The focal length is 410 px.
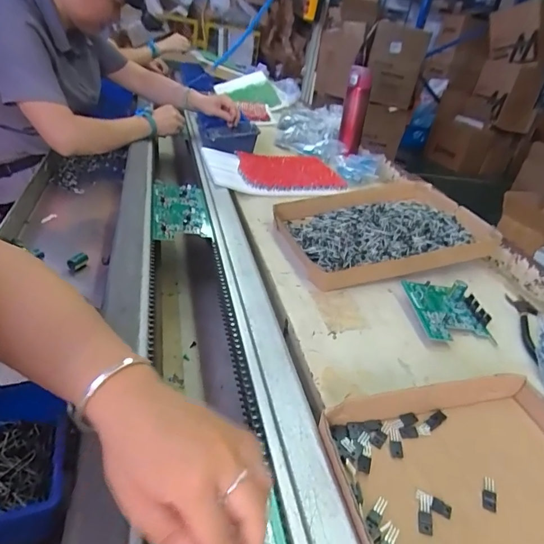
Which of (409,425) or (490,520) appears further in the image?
(409,425)

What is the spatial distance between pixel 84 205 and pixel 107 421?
2.369 ft

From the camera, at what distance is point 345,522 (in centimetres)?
29.5

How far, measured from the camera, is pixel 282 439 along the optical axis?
34.7 cm

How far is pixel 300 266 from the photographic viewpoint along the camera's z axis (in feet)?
2.034

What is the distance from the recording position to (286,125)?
1.443m

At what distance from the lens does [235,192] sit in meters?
0.856

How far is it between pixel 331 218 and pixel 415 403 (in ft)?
1.340

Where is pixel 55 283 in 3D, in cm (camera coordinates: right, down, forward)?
(-17.7, 0.9, 33.0)

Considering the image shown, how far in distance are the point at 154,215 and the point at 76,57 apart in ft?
2.148

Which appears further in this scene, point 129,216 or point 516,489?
point 129,216

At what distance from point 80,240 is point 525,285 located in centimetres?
83.9

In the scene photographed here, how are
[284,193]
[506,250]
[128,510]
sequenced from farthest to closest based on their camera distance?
[284,193]
[506,250]
[128,510]

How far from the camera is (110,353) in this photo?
290 millimetres

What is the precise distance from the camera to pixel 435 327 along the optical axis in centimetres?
51.2

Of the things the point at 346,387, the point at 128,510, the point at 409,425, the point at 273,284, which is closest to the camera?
the point at 128,510

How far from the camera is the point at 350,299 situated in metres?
0.576

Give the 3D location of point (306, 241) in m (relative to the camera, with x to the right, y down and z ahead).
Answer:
(0.057, -0.050, 0.667)

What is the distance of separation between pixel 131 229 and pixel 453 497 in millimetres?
518

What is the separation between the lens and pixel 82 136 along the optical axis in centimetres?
89.5

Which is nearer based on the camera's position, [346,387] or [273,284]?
[346,387]

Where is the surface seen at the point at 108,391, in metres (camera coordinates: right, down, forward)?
(-0.103, 0.076, 0.257)

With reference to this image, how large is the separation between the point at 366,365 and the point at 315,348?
0.062 m
